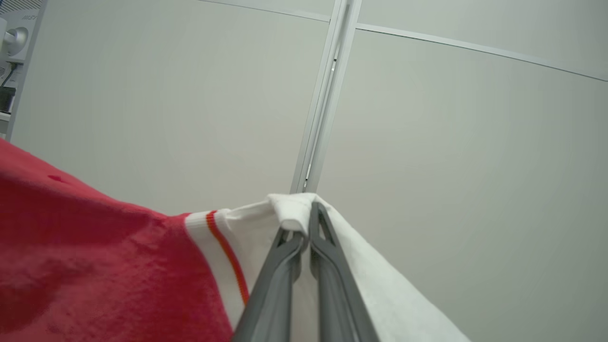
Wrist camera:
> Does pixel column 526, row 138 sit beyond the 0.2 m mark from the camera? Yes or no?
yes
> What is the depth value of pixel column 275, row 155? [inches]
around 24.9 in
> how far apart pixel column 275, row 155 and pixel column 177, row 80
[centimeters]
around 35.2 cm
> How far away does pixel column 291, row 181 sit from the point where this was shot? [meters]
around 0.627 m
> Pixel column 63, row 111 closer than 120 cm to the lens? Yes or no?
yes
